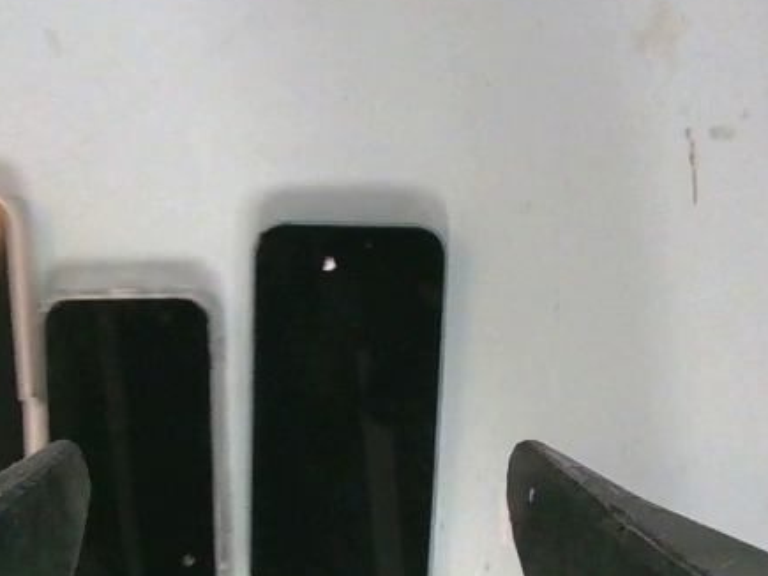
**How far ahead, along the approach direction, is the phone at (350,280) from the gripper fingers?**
About 12.1 centimeters.

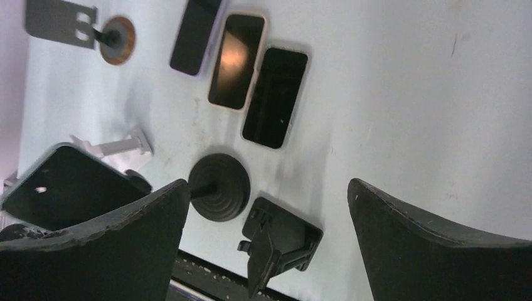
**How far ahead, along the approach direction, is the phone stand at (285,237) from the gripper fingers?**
About 7.3 centimeters.

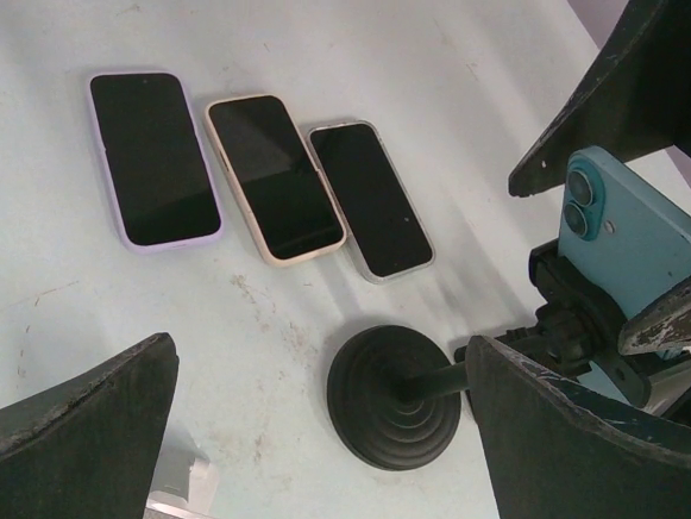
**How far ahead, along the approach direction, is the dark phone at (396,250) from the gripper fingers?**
About 22.3 centimeters.

